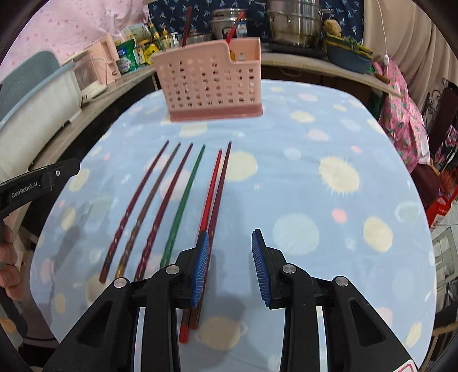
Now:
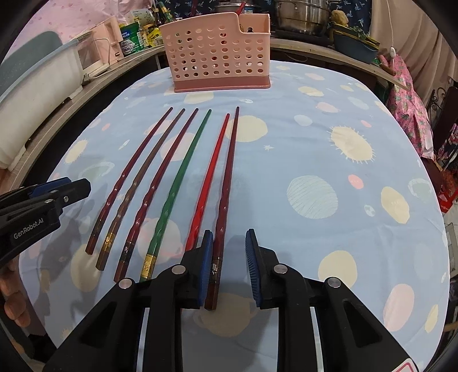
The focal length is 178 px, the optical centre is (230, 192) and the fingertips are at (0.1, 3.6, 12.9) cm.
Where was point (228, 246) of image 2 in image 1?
[219, 277]
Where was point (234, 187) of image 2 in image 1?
[226, 228]
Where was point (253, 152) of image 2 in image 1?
[244, 192]
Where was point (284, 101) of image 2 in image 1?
[275, 131]
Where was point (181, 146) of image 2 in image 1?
[178, 185]
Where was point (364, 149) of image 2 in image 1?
[351, 179]
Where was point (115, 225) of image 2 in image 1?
[124, 260]
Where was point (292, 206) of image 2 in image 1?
[276, 245]
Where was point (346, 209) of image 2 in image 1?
[327, 244]
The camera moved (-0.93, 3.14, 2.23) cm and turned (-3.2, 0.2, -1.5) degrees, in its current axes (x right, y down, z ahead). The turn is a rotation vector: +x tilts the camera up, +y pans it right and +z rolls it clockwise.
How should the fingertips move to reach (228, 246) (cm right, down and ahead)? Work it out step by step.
Match in image 1: (219, 277)
Lens distortion: too large to triangulate
Depth by eye ≈ 13.1 cm
Right of the camera ≈ -0.1 cm
Down from the camera ≈ 4.2 cm
Offset = (right, down, depth) - fingertips = (-0.1, 4.2, 13.1) - (0.1, 3.6, 12.9) = (-0.2, 0.6, 0.2) cm
Between the fingers? yes
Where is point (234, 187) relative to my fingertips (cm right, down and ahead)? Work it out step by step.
Match in image 1: (226, 228)
Lens distortion: small
With the camera's turn undone = (226, 228) rotated by (3.2, -0.2, 1.5) degrees = (225, 218)
Shift in y = 218 - 187 = 31 px
Pixels from centre = 218 - 192 = 26 px
Depth = (focal length · move down - pixels from centre · move ahead) / shift = (178 · 3.14 - 26 · 2.23) / 31 = (558.92 - 57.98) / 31 = 500.94 / 31 = 16.2 cm
Right of the camera = (x - centre x) · depth / focal length = (234 - 230) · 16.2 / 178 = 0.4 cm
Down from the camera = (y - centre y) · depth / focal length = (187 - 192) · 16.2 / 178 = -0.5 cm
Offset = (right, down, depth) - fingertips = (0.4, -0.5, 16.2) - (0.1, 3.6, 12.9) = (0.3, -4.1, 3.3) cm
Between the fingers? no
